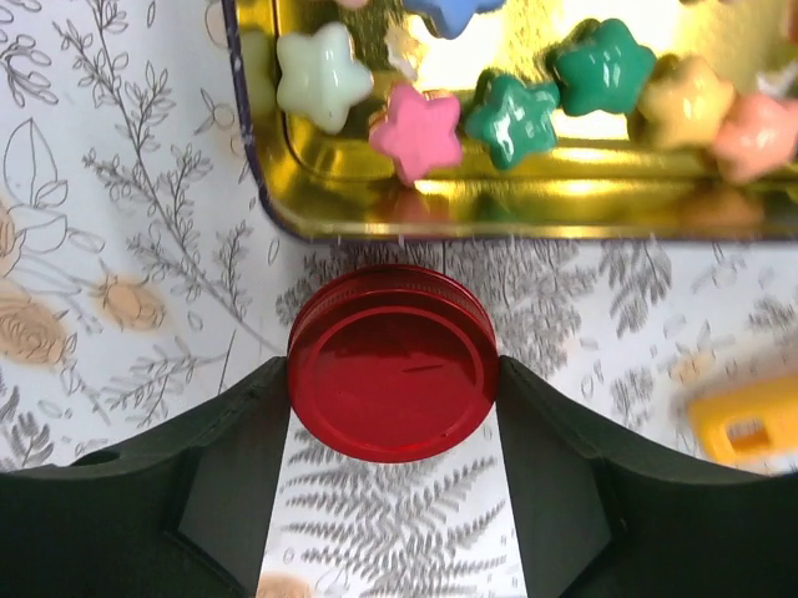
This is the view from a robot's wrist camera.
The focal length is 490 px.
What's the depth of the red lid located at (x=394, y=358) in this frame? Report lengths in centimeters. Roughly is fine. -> 14 cm
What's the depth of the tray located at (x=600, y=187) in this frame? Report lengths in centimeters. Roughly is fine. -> 14 cm
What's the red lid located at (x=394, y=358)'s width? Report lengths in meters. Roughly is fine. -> 0.06 m
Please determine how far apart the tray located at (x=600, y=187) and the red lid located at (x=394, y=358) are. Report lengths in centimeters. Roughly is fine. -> 8 cm
